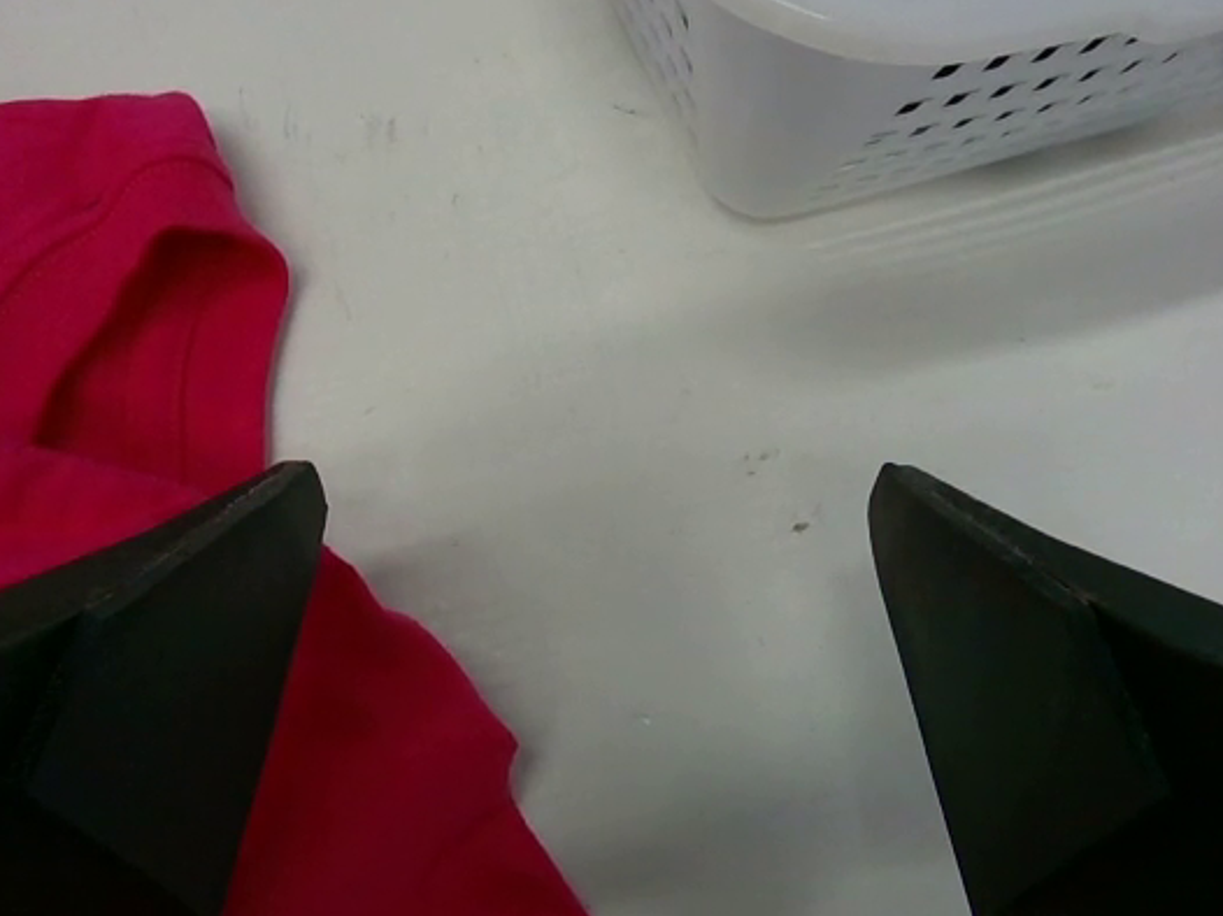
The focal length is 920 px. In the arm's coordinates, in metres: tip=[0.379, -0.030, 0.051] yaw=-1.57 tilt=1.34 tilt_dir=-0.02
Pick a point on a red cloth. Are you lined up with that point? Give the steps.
Red cloth: pixel (70, 291)
Where the gripper would land, going straight down: (573, 563)
Gap right in the image ≈ -0.106 m
Gap up in the image ≈ 0.047 m
Image right, in the arm's axes = (cos(yaw), sin(yaw)) = (cos(-1.57), sin(-1.57)) = (0.001, -1.000)
Image up, in the arm's axes = (-sin(yaw), cos(yaw)) = (1.000, 0.001)
Move = gap right × image right + gap up × image up = -0.106 × (0.001, -1.000) + 0.047 × (1.000, 0.001) = (0.047, 0.106) m
Target = tip + move = (0.379, -0.030) + (0.047, 0.106) = (0.426, 0.076) m
Length of the move = √(0.047² + 0.106²) = 0.116 m
Lined up (within 0.02 m)? 0.116 ≥ 0.02, so no
